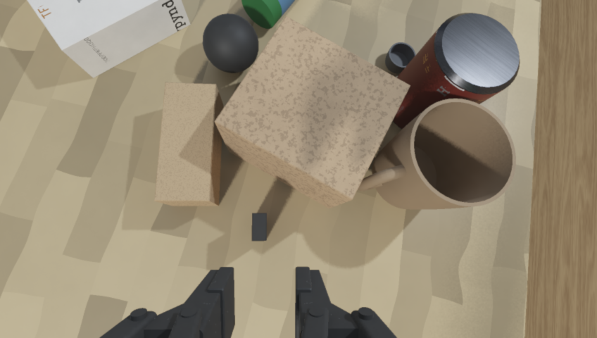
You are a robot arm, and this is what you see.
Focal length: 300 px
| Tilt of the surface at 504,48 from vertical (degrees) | 90 |
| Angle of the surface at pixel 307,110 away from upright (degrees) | 90 |
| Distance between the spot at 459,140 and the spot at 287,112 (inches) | 6.7 |
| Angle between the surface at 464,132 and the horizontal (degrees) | 88 |
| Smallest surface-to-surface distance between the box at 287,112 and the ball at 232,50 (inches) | 0.9 |
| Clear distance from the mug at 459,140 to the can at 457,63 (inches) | 0.2 |
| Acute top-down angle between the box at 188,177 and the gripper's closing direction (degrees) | 90 |
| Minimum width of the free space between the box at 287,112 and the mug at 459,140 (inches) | 0.2 |
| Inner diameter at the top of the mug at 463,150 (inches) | 3.2 |
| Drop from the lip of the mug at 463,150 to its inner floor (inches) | 3.9 |
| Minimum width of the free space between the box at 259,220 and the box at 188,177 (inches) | 1.5 |
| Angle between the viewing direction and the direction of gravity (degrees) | 13 |
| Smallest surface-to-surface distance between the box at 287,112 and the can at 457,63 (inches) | 0.7 |
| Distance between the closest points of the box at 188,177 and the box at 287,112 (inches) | 0.3 |
